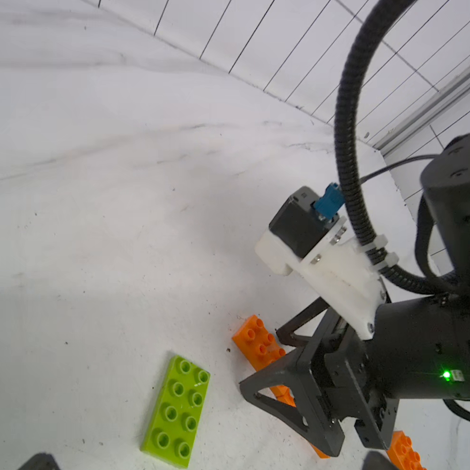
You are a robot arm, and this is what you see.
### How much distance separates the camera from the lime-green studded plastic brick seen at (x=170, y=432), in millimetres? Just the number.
206

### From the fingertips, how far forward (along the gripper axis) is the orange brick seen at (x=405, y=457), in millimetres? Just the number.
152

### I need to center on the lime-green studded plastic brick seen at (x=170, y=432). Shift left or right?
left

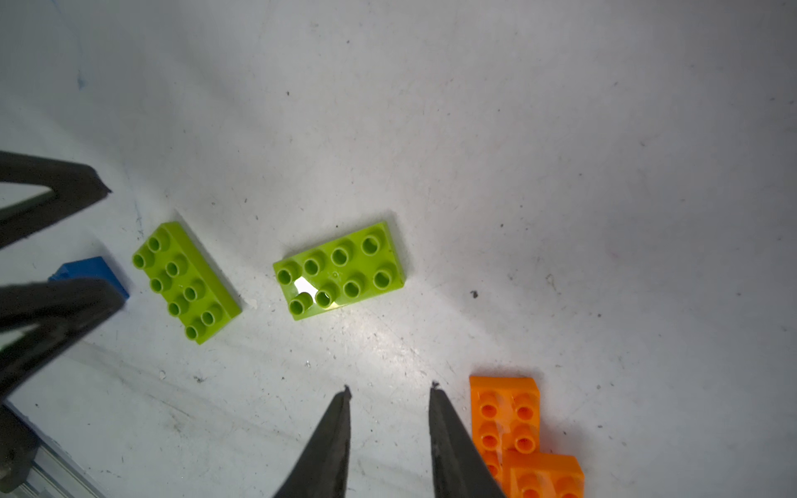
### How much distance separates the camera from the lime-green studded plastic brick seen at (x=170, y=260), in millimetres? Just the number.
159

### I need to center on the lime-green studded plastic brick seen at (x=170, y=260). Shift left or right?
left

